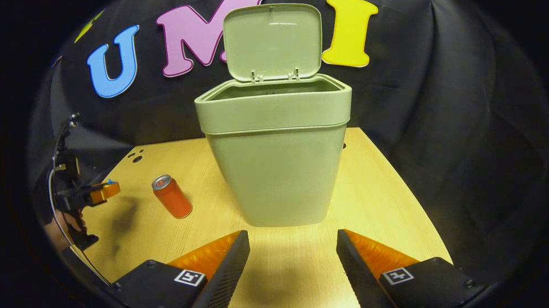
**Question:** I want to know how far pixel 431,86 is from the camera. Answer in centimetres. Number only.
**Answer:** 45

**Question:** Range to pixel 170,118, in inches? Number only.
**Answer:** 25

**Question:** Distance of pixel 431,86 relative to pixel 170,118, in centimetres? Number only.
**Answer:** 105

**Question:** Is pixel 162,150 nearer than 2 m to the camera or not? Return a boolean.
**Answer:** True

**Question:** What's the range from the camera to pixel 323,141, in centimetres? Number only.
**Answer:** 21

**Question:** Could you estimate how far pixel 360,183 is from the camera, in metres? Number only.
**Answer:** 0.42

